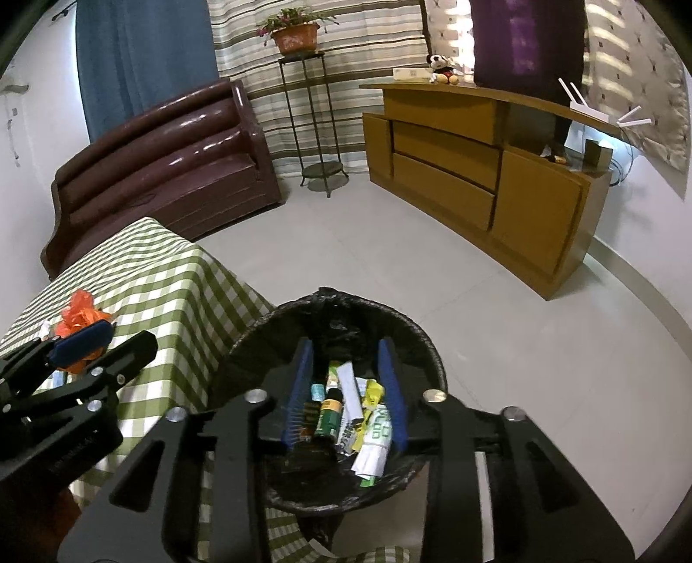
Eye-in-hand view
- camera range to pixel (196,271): 24.7cm.
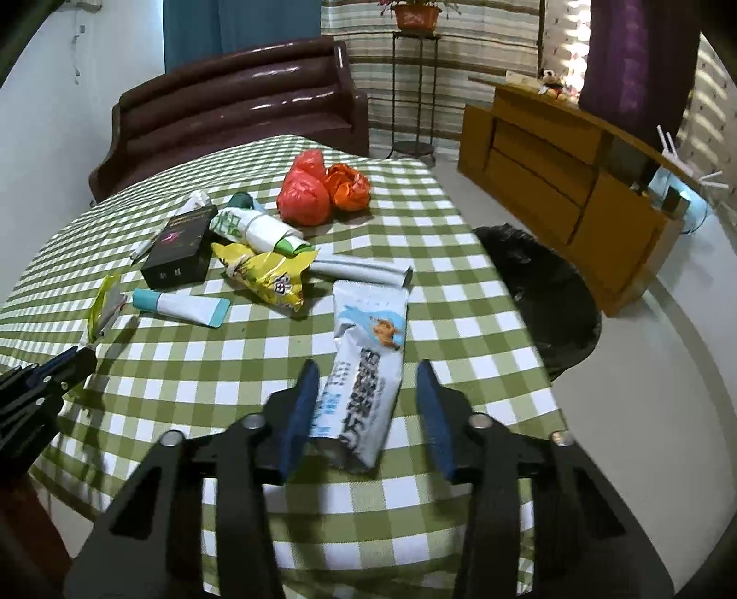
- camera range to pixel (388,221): 23.6cm.
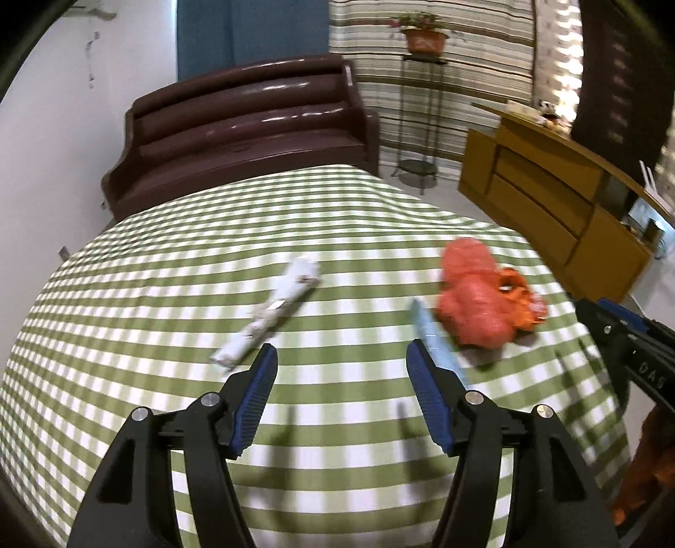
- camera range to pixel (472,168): 143.0cm.
